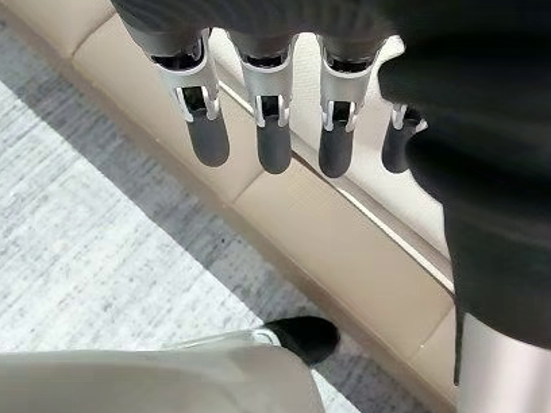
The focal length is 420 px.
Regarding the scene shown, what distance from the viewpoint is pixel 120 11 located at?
0.096 meters

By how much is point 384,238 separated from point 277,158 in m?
0.225

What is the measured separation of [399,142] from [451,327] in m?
0.283

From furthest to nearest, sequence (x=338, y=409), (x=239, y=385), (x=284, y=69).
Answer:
(x=338, y=409) → (x=284, y=69) → (x=239, y=385)

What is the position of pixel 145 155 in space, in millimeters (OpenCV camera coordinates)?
(-193, -73, 656)

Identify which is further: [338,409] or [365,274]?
[338,409]

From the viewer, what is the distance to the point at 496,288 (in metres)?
0.064

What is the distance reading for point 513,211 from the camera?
52 mm

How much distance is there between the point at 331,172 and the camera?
7.59 inches

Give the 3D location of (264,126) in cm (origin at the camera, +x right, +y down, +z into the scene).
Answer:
(-0.4, -3.2, 17.7)

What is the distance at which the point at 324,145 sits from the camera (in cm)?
17.6

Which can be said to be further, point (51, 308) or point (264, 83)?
point (51, 308)

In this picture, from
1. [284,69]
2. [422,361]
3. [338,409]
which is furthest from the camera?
[338,409]

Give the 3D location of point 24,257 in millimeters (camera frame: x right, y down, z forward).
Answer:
(-336, 70, 586)

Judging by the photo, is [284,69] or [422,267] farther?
[422,267]

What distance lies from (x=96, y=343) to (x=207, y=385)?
0.518 m

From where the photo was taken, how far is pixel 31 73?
69.0cm

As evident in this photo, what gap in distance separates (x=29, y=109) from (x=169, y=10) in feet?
2.235

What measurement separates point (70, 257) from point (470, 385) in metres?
0.601

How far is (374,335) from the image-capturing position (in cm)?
38.9

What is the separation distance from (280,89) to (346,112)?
0.99 inches

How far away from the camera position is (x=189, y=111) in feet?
0.515

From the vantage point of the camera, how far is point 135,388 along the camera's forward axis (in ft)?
0.302
